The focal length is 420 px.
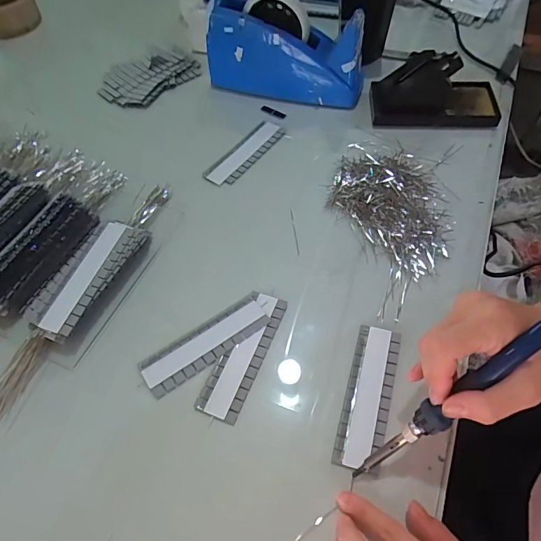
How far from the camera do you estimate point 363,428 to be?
0.35 meters

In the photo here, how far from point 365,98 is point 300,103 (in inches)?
3.64

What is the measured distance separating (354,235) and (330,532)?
0.925 feet

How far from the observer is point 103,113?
1.927 feet

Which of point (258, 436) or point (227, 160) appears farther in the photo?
point (227, 160)

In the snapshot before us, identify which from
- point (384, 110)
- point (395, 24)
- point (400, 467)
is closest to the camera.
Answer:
point (400, 467)

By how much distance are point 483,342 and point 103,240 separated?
14.04 inches

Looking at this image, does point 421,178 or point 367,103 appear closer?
point 421,178

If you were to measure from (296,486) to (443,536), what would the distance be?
11.0cm

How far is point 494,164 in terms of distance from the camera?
0.51 meters

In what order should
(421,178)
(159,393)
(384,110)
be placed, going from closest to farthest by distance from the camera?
1. (159,393)
2. (421,178)
3. (384,110)

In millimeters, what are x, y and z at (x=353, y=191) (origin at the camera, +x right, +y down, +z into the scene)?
(98, -93, 490)

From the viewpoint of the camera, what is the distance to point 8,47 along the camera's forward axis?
0.69m

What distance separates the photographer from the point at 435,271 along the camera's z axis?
1.422ft

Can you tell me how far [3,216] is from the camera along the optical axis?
0.43m

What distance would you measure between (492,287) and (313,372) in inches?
23.01

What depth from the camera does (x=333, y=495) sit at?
1.068 feet

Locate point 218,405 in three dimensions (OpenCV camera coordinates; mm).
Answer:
(-45, 118, 362)

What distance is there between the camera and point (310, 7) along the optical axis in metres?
0.69

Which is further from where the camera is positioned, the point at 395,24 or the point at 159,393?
the point at 395,24

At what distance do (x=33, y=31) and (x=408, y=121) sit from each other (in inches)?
25.36

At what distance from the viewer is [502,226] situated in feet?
3.08

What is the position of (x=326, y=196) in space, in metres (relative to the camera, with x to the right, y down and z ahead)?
(0.066, -0.087, 0.490)
